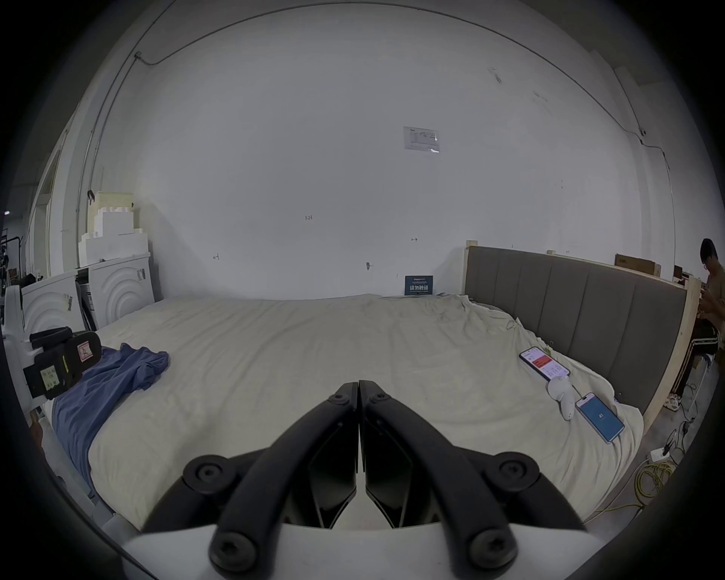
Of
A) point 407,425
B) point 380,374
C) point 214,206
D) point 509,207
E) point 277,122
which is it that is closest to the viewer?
point 407,425

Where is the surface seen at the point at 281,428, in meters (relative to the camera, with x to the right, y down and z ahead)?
(-0.152, 0.257, 0.331)

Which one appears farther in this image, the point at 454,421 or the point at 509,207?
the point at 509,207

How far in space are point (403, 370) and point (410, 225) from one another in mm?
905

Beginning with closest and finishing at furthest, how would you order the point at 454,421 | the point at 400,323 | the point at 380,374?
the point at 454,421 < the point at 380,374 < the point at 400,323

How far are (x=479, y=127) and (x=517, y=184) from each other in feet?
1.563

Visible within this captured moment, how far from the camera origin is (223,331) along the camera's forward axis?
2.298ft

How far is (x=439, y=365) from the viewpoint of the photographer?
0.531 meters

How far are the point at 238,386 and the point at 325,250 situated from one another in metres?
0.908

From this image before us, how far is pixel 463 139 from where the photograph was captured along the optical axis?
1.061 m

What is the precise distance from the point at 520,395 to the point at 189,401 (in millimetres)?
761

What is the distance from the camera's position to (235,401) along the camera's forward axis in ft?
1.229

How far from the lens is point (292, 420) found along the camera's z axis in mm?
352

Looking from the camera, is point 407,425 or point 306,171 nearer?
point 407,425

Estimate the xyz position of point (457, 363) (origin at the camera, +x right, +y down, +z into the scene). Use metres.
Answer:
(0.256, 0.199, 0.528)

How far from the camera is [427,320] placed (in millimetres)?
826

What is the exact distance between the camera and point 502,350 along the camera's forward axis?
551 millimetres

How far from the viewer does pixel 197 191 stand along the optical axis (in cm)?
106.2

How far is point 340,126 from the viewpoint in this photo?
40.56 inches

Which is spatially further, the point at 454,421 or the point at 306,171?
the point at 306,171

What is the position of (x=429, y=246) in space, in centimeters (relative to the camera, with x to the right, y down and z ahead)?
(39.9, -26.3, 122.2)

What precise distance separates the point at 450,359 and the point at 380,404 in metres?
0.547

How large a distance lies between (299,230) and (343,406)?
121.2 centimetres
